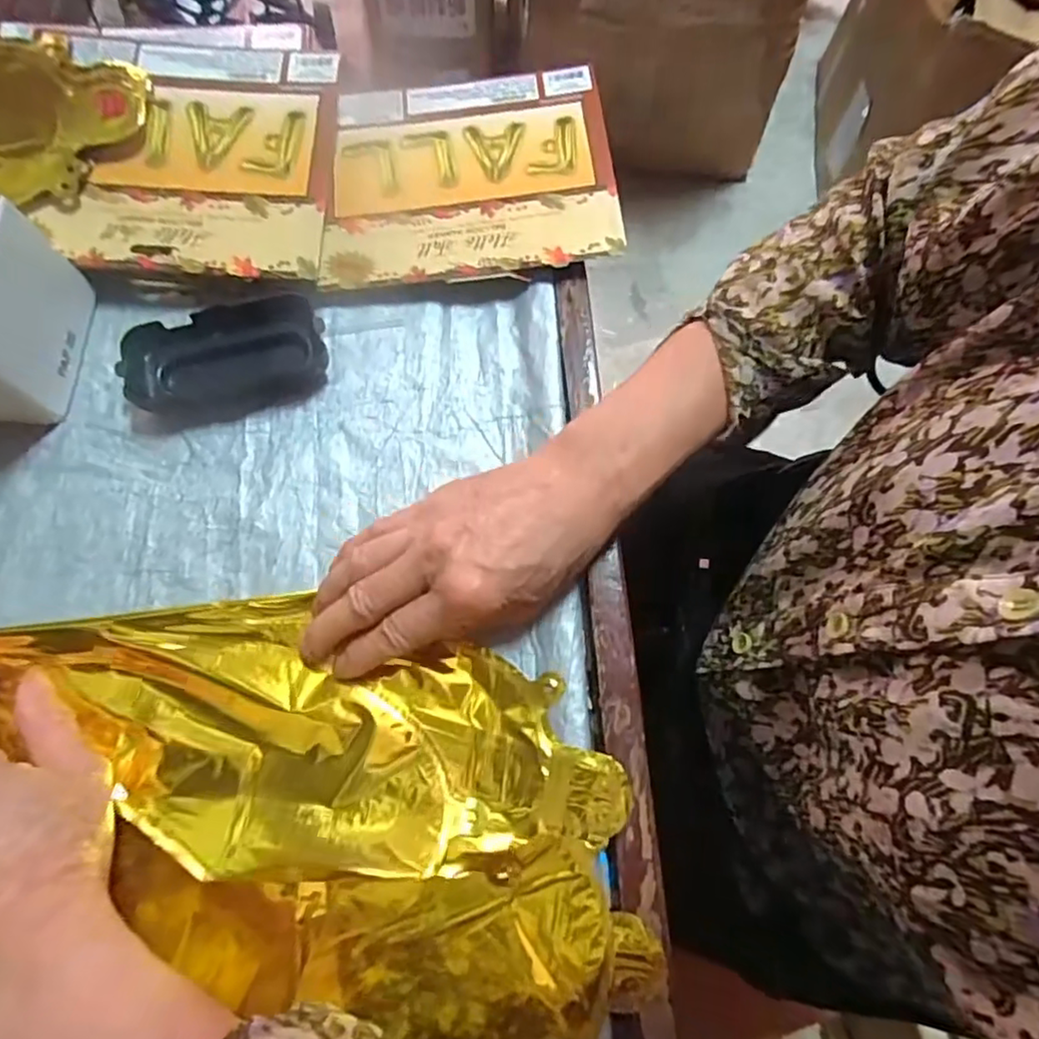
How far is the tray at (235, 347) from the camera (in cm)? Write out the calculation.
Edges: (116, 374), (323, 338)
Real size ≈ 12.4 cm
Size in the image = √((323 − 116)² + (374 − 338)²) = 210 px
Focal length ≈ 620 px
Distance from the camera = focal length × real size / size in the image = 620 × 12.4 / 210 = 36.6 cm
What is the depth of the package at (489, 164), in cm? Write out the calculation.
Edges: (322, 236), (619, 199)
Real size ≈ 19.5 cm
Size in the image = √((619 − 322)² + (236 − 199)²) = 299 px
Distance from the camera = focal length × real size / size in the image = 620 × 19.5 / 299 = 40.4 cm
